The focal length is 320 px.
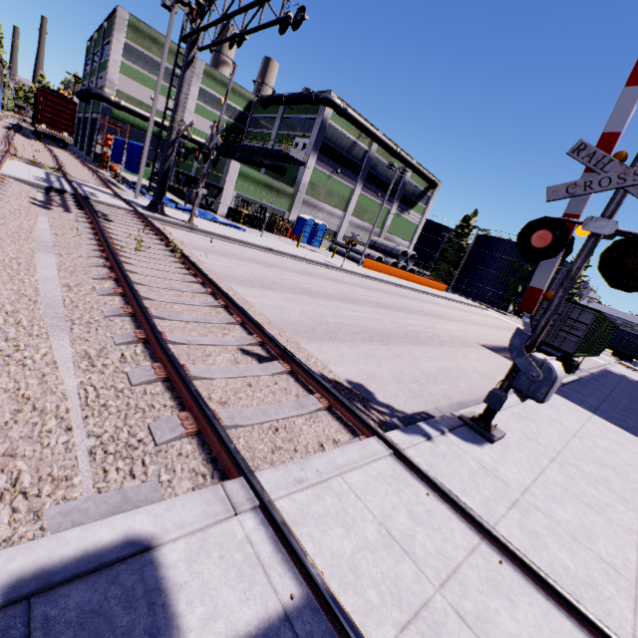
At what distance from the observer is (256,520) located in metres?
2.63

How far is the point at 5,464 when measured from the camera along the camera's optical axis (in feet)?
8.20

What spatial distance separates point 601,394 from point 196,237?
2004 cm

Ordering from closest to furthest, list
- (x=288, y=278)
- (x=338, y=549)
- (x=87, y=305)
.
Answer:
1. (x=338, y=549)
2. (x=87, y=305)
3. (x=288, y=278)

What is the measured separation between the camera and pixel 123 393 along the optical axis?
3.73 meters

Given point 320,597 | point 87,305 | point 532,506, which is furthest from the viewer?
point 87,305

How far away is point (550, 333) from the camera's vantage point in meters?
15.6

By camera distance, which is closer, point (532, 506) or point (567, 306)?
point (532, 506)

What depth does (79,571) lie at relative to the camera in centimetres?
189

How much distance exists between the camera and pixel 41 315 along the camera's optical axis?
470cm

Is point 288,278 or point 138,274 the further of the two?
point 288,278

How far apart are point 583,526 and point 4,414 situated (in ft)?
22.3

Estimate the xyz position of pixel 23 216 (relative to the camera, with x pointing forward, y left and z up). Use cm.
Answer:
(858, 795, 275)

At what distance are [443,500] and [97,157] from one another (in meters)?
44.5

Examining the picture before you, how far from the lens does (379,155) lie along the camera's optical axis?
39656 mm

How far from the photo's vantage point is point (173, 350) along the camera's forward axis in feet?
16.1

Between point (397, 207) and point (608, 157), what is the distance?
43.8m

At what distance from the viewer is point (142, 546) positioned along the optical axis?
6.98 feet

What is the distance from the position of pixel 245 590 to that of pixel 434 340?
40.6ft

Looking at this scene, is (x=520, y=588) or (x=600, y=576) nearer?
(x=520, y=588)

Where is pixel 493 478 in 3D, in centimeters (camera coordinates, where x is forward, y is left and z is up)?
(456, -250, -227)

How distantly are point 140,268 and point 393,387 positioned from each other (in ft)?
22.2

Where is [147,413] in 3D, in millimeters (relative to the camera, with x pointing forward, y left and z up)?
(3543, 1910, -1046)
